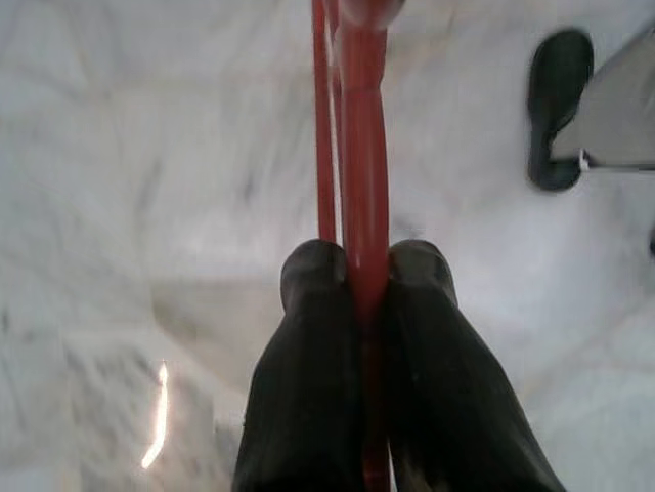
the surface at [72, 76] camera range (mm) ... 658
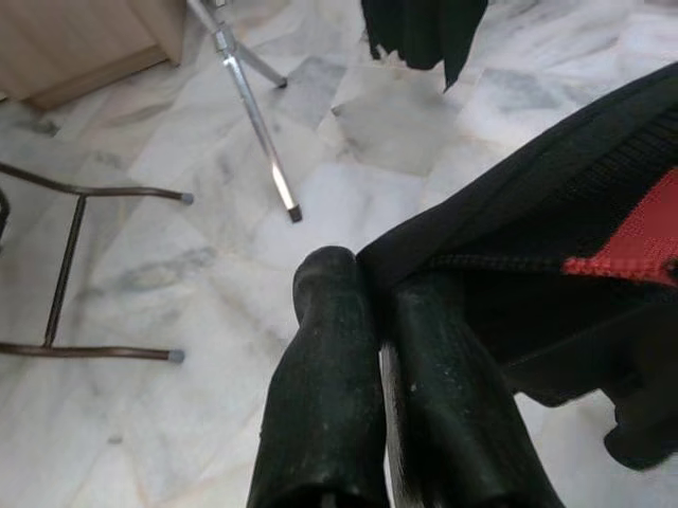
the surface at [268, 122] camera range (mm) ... 1056
